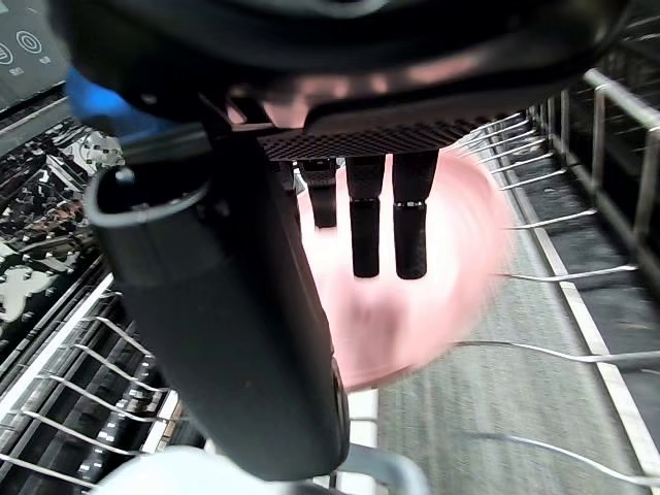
**In this picture, how far from the camera is the surface at column 277, row 307, in meters? No need to be exact.**
Approx. 0.07 meters

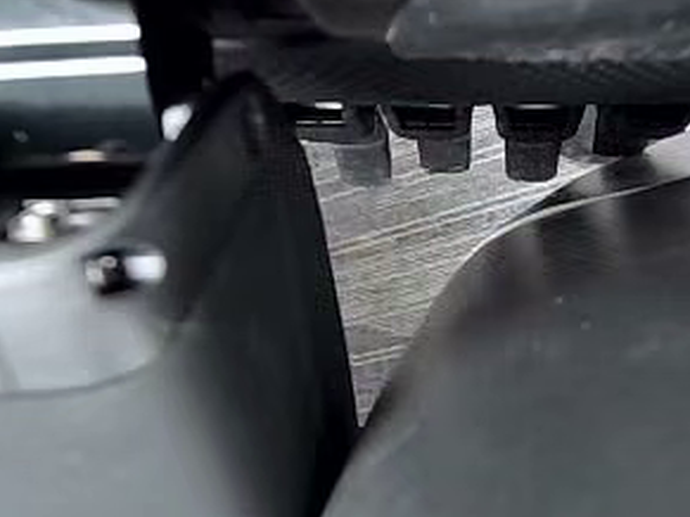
**In this picture, how far from the camera is the surface at column 494, row 333, in meters? No need to be exact.**
Approx. 0.09 meters

